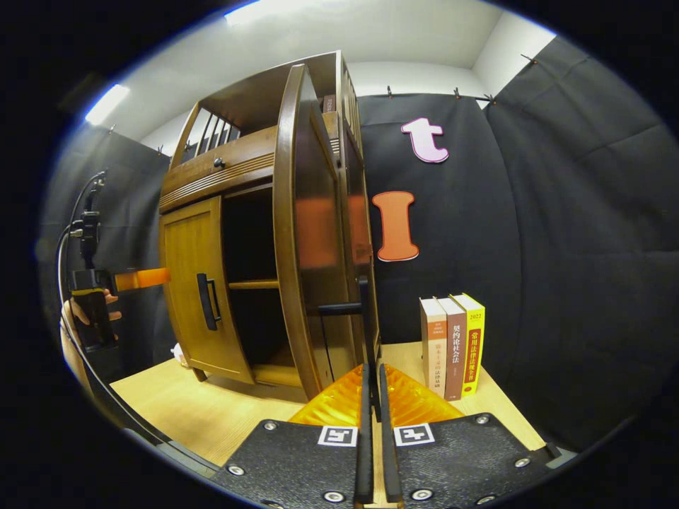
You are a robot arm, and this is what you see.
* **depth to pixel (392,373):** 12.2 centimetres.
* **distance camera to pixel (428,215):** 88.2 centimetres.
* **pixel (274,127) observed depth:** 44.6 centimetres.
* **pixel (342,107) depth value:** 44.5 centimetres.
